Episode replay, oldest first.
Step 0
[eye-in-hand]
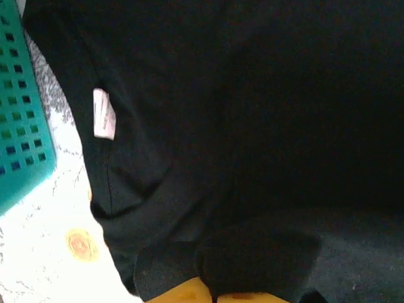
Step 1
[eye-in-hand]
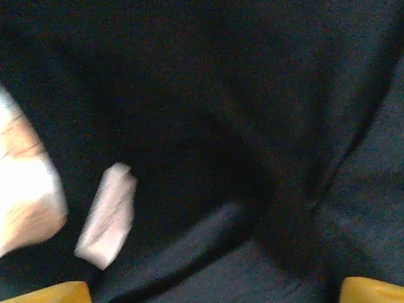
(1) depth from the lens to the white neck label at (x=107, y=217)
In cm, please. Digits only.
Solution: 12.9
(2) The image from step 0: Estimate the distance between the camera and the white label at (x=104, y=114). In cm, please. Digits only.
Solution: 22.5
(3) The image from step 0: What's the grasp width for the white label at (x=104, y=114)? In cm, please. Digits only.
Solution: 1.5
